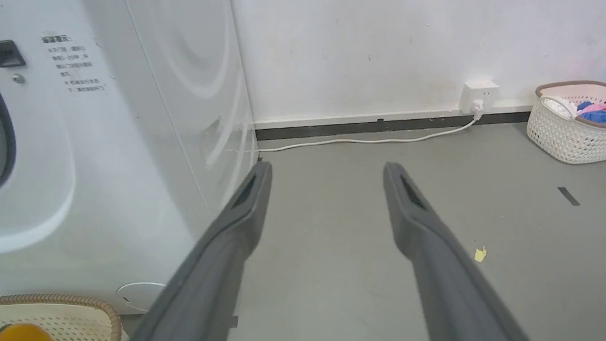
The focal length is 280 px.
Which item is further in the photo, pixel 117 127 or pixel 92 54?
pixel 117 127

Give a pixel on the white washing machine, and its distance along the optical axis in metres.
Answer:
(125, 121), 0.274 metres

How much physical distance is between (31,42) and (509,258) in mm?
810

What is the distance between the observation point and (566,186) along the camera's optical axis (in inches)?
27.95

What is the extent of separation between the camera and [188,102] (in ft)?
1.293

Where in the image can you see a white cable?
[367, 141]

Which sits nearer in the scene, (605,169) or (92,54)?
(92,54)

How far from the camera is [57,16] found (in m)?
0.220

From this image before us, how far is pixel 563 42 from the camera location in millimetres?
779

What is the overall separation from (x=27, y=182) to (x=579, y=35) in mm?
1296

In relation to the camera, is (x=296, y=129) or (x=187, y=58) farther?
(x=296, y=129)

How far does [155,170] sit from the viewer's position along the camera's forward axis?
31.1cm

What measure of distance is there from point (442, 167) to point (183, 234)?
0.706 metres

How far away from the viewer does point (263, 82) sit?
2.711 feet

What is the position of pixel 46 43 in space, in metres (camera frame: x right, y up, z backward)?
(-0.203, 0.101, -0.231)

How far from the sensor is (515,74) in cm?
83.3

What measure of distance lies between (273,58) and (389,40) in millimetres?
326

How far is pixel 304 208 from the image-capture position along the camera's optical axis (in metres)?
0.717

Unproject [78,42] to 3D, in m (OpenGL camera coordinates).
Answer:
(-0.177, 0.101, -0.231)
